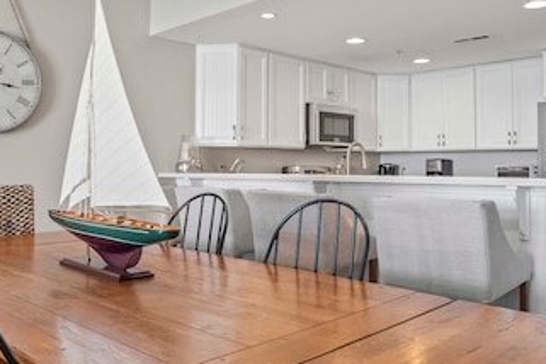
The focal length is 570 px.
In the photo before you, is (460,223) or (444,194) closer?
(460,223)

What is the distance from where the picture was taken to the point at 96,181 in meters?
1.81

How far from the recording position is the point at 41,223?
3.90 meters

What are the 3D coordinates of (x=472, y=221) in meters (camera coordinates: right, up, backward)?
(0.76, -0.16, -2.27)

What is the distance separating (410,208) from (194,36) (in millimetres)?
2864

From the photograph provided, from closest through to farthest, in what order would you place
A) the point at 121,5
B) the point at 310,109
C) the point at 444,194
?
the point at 444,194, the point at 121,5, the point at 310,109

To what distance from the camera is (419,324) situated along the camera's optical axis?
1267 millimetres

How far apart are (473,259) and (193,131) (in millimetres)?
3095

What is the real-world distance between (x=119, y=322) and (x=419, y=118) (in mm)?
5471

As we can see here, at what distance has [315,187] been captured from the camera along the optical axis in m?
3.60

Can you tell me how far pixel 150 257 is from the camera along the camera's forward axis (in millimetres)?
2204

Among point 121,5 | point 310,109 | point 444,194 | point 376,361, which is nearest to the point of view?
point 376,361

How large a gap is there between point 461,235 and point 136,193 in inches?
50.1

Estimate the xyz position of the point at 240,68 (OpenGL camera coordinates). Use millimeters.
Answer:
(-281, 929, -4925)

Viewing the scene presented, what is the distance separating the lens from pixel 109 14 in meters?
4.34

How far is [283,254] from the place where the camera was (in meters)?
2.85

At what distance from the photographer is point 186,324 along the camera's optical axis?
1.26 meters

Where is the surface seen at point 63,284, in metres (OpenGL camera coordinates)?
(-0.62, -0.30, -1.64)

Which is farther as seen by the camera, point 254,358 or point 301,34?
point 301,34

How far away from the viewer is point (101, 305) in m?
1.42

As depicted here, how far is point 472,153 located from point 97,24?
5.18m

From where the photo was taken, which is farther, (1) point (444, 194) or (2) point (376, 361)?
(1) point (444, 194)

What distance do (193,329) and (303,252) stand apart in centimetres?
162
